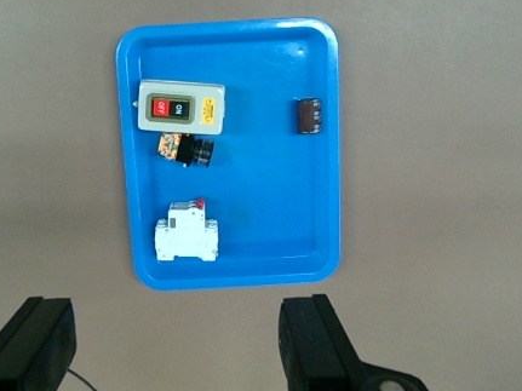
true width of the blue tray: 10 in
